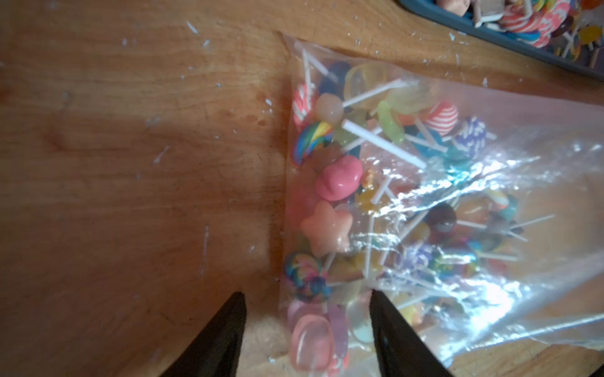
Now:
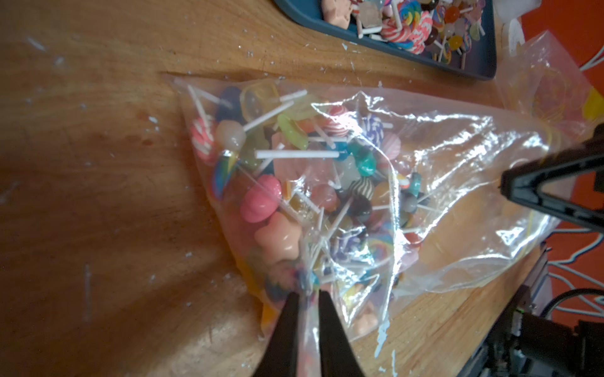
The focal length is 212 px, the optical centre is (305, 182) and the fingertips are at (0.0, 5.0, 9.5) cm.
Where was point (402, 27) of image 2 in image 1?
[532, 13]
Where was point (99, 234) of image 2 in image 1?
[218, 201]
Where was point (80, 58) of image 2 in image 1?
[221, 41]
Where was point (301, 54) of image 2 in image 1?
[406, 44]
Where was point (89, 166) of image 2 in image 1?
[217, 139]
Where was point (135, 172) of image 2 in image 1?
[250, 149]
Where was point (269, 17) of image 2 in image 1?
[379, 3]
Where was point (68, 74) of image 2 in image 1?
[211, 55]
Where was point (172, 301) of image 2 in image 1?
[264, 273]
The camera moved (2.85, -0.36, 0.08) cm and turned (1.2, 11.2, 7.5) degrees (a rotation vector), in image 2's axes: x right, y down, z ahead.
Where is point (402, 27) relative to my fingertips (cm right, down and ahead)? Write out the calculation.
In image 1: (532, 13)
Lens distortion: small
Without the rotation = (532, 13) rotated by (-1.2, -11.2, -7.5) degrees = (437, 24)
Disparity in x = 437 − 402 = 35 px
Pixels from centre = 437 − 305 = 132 px
Depth = (focal length × move right − pixels from centre × move ahead) / disparity = (212 × 2.85 − 132 × 0.08) / 35 = (604.2 − 10.56) / 35 = 593.64 / 35 = 17.0 cm
Right of the camera ≈ 7.8 cm
Down from the camera ≈ -11.7 cm
Offset = (right, down, depth) − fingertips = (7.8, -11.7, 17.0) − (0.0, 5.0, 9.5) = (7.8, -16.7, 7.5) cm
Would the fingertips close on that exact spot? no
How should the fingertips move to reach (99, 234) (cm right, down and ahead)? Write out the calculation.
In image 1: (218, 201)
Lens distortion: small
Without the rotation = (218, 201) rotated by (-1.2, -11.2, -7.5) degrees = (168, 223)
Disparity in x = 168 − 99 = 69 px
Pixels from centre = 168 − 305 = -137 px
Depth = (focal length × move right − pixels from centre × move ahead) / disparity = (212 × 2.85 − (-137) × 0.08) / 69 = (604.2 − (-10.96)) / 69 = 615.16 / 69 = 8.9 cm
Right of the camera = (x − centre x) × depth / focal length = (99 − 305) × 8.9 / 212 = -8.6 cm
Down from the camera = (y − centre y) × depth / focal length = (234 − 182) × 8.9 / 212 = 2.2 cm
Offset = (right, down, depth) − fingertips = (-8.6, 2.2, 8.9) − (0.0, 5.0, 9.5) = (-8.6, -2.8, -0.6) cm
Would the fingertips close on that exact spot? no
